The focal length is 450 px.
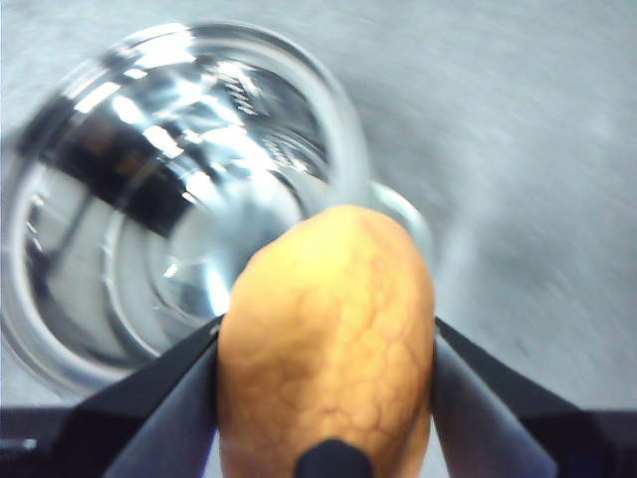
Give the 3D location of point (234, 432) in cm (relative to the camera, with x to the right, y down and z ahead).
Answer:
(-1.9, 4.0, 9.3)

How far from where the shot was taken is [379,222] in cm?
11.0

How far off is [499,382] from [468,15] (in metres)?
0.417

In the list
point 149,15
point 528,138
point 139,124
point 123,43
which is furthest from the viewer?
point 149,15

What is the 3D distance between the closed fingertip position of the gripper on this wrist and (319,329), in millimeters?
46

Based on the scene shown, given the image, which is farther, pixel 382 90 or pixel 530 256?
pixel 382 90

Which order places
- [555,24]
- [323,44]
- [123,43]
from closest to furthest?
1. [123,43]
2. [555,24]
3. [323,44]

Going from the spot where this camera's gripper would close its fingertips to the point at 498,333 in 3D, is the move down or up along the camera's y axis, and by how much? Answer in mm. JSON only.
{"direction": "down", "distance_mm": 42}

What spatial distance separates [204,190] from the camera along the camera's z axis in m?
0.361

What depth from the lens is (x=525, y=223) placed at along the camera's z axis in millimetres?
342

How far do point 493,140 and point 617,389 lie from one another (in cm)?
20.2

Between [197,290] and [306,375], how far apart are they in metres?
0.276

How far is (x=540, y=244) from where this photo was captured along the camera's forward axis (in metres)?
0.335

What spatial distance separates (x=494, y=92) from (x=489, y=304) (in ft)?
0.605

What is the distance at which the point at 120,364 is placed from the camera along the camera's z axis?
0.840ft

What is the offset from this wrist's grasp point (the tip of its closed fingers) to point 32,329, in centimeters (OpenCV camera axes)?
(-16.6, 2.6, 12.0)

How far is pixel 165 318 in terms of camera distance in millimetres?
337

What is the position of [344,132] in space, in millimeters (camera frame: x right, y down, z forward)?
(10, -58, 247)

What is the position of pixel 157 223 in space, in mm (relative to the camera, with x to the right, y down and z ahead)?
(-136, -11, 361)

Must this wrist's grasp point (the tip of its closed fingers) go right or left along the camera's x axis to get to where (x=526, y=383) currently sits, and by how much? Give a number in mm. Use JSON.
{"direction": "right", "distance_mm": 40}

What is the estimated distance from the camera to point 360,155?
0.237 m

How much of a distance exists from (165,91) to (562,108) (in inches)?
12.13

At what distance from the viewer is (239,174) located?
0.356 metres

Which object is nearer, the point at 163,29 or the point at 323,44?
the point at 163,29

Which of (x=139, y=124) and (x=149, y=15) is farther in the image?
(x=149, y=15)

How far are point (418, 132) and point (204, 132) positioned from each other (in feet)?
0.589

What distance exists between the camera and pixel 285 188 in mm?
346
